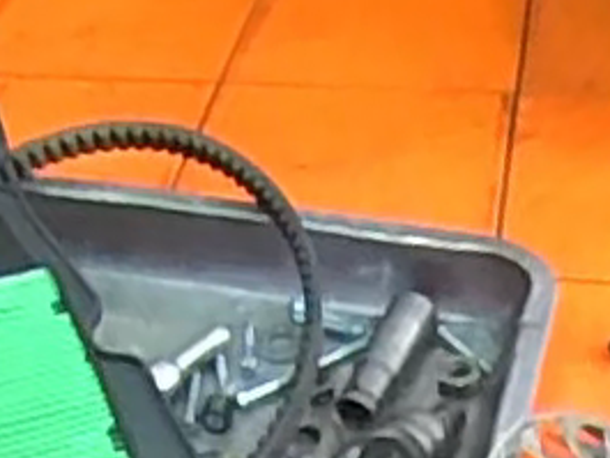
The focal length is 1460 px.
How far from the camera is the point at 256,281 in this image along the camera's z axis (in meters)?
0.773

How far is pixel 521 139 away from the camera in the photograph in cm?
88.2

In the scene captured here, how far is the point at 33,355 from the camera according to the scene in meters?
0.634

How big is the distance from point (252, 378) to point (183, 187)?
11.9 centimetres

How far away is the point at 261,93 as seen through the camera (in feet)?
3.145

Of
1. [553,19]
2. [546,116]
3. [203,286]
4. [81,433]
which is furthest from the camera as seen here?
[553,19]

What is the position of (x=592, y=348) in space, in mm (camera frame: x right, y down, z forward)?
(145, 61, 737)

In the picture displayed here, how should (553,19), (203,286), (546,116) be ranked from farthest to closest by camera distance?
1. (553,19)
2. (546,116)
3. (203,286)

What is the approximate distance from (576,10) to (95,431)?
53.1 centimetres

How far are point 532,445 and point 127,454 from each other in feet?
0.558

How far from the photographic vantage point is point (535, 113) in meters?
0.893

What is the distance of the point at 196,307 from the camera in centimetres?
77.6

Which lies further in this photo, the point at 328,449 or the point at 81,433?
the point at 328,449

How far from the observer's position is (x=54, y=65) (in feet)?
3.746

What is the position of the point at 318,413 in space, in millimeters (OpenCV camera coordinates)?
(7, 89, 706)

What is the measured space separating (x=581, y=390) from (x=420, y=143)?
26.2 centimetres

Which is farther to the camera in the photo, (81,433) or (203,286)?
(203,286)

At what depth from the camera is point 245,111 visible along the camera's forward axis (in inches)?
37.82

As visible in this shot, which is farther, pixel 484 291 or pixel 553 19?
pixel 553 19

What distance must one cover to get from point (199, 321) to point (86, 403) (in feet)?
0.528

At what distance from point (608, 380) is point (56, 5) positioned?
23.92 inches

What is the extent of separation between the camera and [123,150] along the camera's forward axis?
793mm

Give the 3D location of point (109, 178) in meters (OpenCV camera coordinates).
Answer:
(-0.106, -0.028, 0.796)
